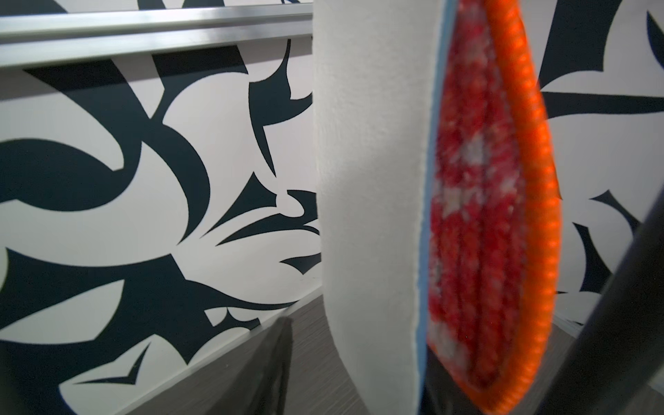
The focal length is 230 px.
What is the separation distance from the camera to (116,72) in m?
0.233

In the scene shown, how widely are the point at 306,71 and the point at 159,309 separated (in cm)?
37.8

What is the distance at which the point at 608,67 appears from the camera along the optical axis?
10.44 inches

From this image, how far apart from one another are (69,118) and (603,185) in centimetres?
61.5

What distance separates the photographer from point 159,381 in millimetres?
356

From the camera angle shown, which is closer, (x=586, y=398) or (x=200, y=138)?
(x=586, y=398)

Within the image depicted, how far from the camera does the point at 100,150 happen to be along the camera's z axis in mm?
247

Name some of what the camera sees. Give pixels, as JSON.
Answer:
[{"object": "white insole", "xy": [370, 180]}]

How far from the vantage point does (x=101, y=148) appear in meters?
0.246

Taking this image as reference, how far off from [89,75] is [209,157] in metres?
0.124

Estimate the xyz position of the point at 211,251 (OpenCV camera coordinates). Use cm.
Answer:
(-18.8, 7.2, 34.4)

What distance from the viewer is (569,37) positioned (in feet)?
0.926

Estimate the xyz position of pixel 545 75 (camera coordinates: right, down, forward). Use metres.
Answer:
(0.280, -0.157, 0.313)

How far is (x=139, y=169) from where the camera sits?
0.270 m

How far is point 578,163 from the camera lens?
31.4 cm

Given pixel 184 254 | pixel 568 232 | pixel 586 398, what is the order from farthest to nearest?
pixel 568 232, pixel 184 254, pixel 586 398

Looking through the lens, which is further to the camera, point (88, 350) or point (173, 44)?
point (88, 350)

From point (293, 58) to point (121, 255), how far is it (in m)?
0.323
